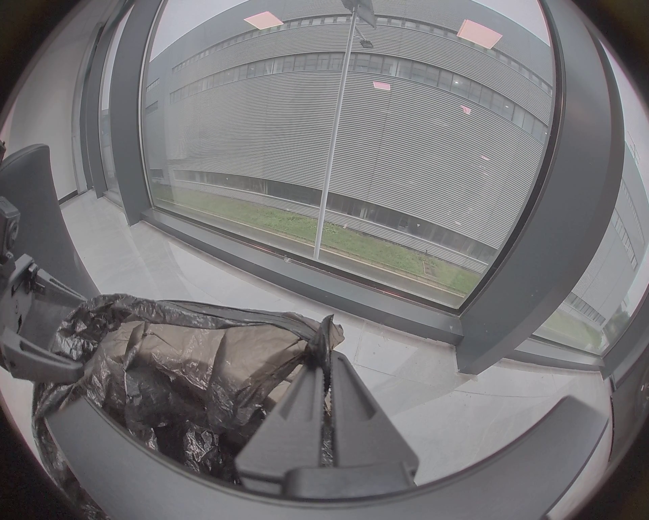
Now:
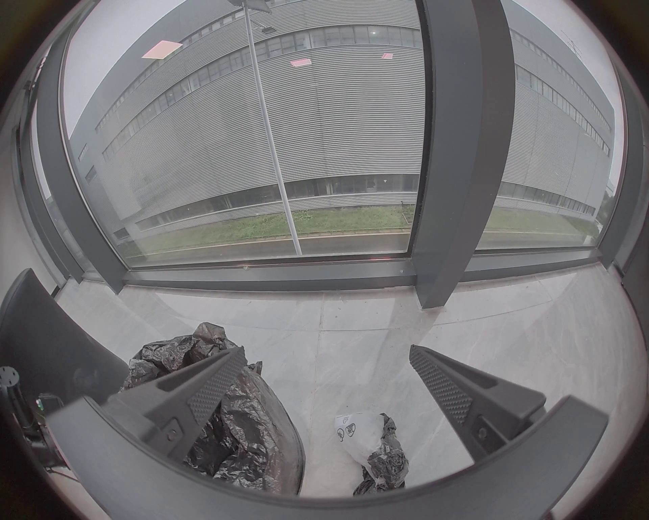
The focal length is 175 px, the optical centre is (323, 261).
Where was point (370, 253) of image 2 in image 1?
[424, 298]
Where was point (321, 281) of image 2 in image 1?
[370, 309]
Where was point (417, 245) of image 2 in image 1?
[473, 308]
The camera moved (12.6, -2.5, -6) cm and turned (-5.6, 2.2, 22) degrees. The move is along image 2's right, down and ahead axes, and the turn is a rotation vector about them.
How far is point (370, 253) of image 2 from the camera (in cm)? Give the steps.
Match in image 1: (424, 298)
Lens distortion: too large to triangulate
Depth ~ 49.1 cm
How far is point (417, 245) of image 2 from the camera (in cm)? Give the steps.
Match in image 1: (473, 308)
Lens distortion: too large to triangulate
Depth ~ 41.7 cm
